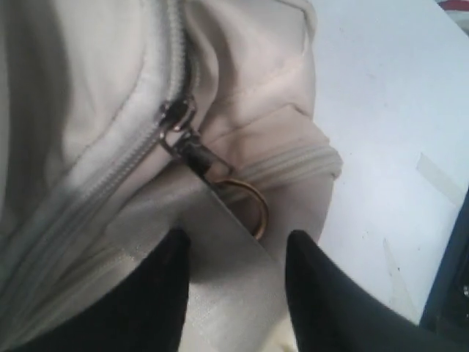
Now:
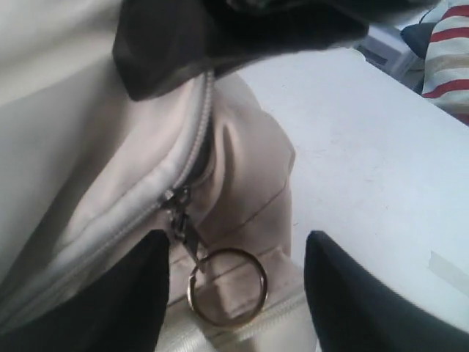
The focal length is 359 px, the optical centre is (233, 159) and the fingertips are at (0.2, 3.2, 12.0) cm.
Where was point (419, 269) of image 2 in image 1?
[408, 168]
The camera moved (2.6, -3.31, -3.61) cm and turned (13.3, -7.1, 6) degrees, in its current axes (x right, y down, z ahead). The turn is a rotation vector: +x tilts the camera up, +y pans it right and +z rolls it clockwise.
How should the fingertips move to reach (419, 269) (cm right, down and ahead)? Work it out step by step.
Same point in image 1: (408, 168)
Lens distortion: small
Without the rotation = (408, 168) rotated by (-13.3, 7.1, -6) degrees = (478, 234)
Disparity in x = 478 − 419 = 59 px
Pixels from centre = 478 − 233 = 245 px
Depth = (focal length × move right − pixels from centre × move ahead) ÷ disparity = (359 × 2.6 − 245 × (-3.61)) ÷ 59 = (933.4 − (-884.45)) ÷ 59 = 1817.85 ÷ 59 = 30.8 cm
Right of the camera ≈ 15.8 cm
Down from the camera ≈ 9.3 cm
Offset = (right, down, depth) − fingertips = (15.8, 9.3, 30.8) − (0.2, 3.2, 12.0) = (15.6, 6.1, 18.8) cm
Between the fingers? no
